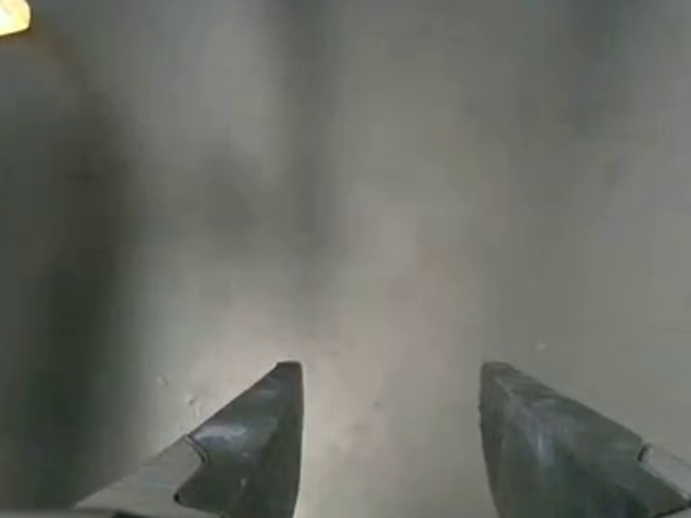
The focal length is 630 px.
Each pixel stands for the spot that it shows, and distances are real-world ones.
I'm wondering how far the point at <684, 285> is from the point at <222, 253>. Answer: ~23.2 cm
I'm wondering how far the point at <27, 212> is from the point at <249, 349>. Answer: ~16.2 cm
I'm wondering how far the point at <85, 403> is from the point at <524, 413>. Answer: ~27.6 cm
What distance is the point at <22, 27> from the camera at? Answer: ~41.7 cm
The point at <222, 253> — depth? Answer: ~33.4 cm
